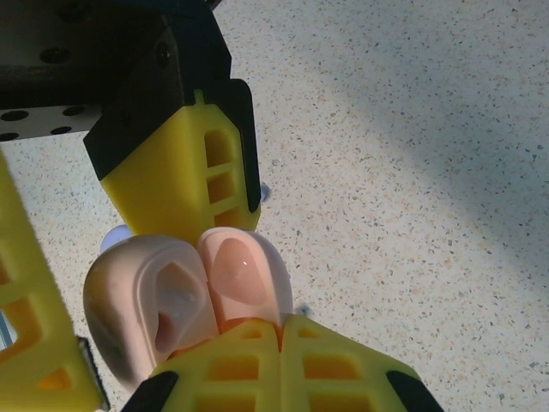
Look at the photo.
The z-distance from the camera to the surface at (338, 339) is 7.6 cm.
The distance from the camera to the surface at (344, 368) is 7.1 cm.
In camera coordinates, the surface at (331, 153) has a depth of 31.2 cm.
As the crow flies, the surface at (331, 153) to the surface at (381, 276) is 11.9 cm.
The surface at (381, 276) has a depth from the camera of 27.4 cm.
